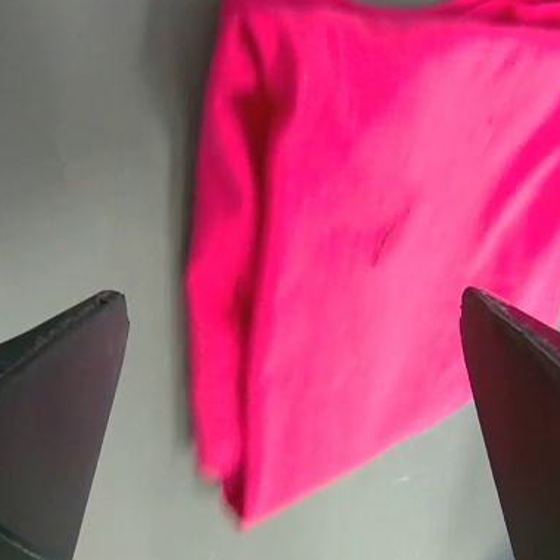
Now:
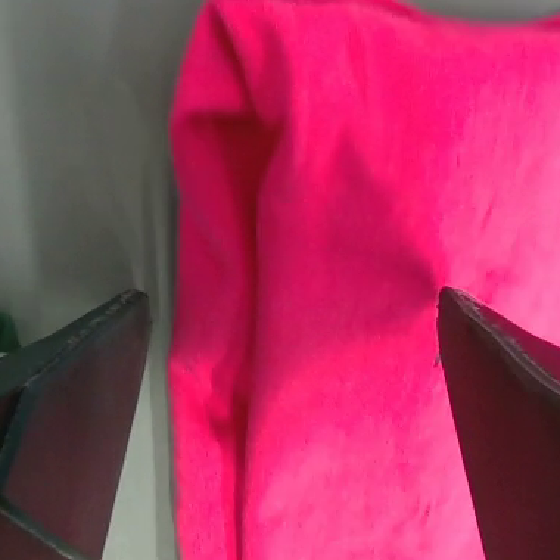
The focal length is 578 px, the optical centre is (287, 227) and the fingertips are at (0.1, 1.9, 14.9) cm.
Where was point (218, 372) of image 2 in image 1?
[228, 272]
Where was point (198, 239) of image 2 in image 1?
[215, 174]
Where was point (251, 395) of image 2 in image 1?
[255, 295]
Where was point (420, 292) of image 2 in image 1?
[364, 209]
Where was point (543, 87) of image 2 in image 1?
[444, 61]
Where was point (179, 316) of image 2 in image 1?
[198, 232]
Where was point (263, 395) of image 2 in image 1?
[263, 294]
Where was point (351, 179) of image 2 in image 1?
[327, 135]
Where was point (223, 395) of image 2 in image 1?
[228, 291]
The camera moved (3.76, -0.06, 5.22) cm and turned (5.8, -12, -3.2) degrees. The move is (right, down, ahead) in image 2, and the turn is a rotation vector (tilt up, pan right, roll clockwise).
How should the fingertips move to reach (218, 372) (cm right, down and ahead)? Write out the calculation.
Same point in image 1: (228, 272)
Lens distortion: small
Without the rotation = (228, 272) rotated by (-5.8, 12, 3.2) degrees = (345, 332)
Disparity in x = 345 - 218 = 127 px
Pixels from centre = 345 - 287 = 58 px
Depth = (focal length × move right - pixels from centre × move ahead) / disparity = (578 × 3.76 - 58 × 5.22) / 127 = (2173.28 - 302.76) / 127 = 1870.52 / 127 = 14.7 cm
Right of the camera = (x - centre x) × depth / focal length = (218 - 287) × 14.7 / 578 = -1.8 cm
Down from the camera = (y - centre y) × depth / focal length = (372 - 227) × 14.7 / 578 = 3.7 cm
Offset = (right, down, depth) - fingertips = (-1.8, 3.7, 14.7) - (0.1, 1.9, 14.9) = (-1.9, 1.8, -0.2) cm
Between the fingers? yes
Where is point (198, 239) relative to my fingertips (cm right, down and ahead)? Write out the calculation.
Same point in image 1: (215, 174)
Lens distortion: small
Without the rotation = (215, 174) rotated by (-5.8, 12, 3.2) degrees = (338, 232)
Disparity in x = 338 - 198 = 140 px
Pixels from centre = 338 - 287 = 51 px
Depth = (focal length × move right - pixels from centre × move ahead) / disparity = (578 × 3.76 - 51 × 5.22) / 140 = (2173.28 - 266.22) / 140 = 1907.06 / 140 = 13.6 cm
Right of the camera = (x - centre x) × depth / focal length = (198 - 287) × 13.6 / 578 = -2.1 cm
Down from the camera = (y - centre y) × depth / focal length = (239 - 227) × 13.6 / 578 = 0.3 cm
Offset = (right, down, depth) - fingertips = (-2.1, 0.3, 13.6) - (0.1, 1.9, 14.9) = (-2.2, -1.6, -1.3) cm
Between the fingers? no
